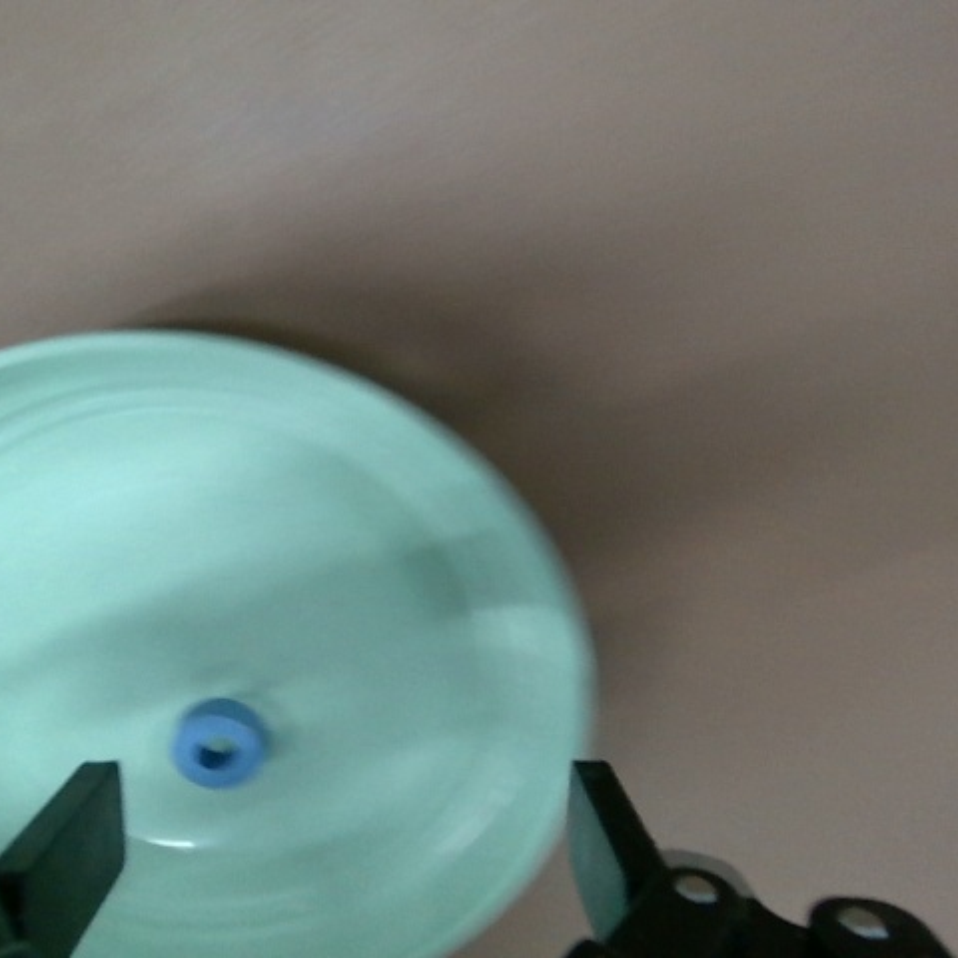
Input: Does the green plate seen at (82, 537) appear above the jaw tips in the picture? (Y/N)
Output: Y
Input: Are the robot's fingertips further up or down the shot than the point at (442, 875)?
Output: up
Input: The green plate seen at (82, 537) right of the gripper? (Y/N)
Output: N
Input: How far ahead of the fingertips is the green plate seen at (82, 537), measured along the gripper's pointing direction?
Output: about 0.03 m
